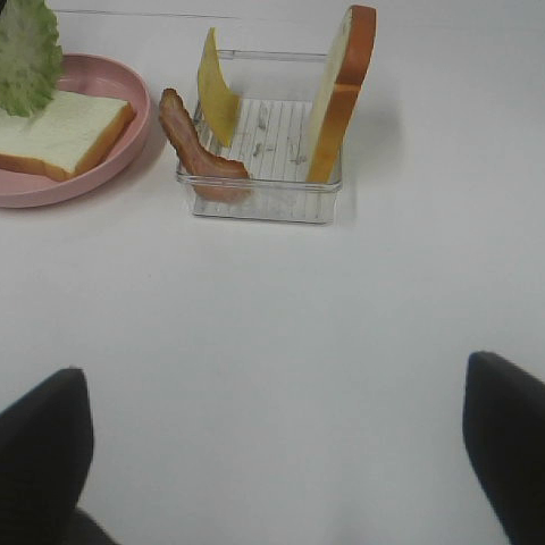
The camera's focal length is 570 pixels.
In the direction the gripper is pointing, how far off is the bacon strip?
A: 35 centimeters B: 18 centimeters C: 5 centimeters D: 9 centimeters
A
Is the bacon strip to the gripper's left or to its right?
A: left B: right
A
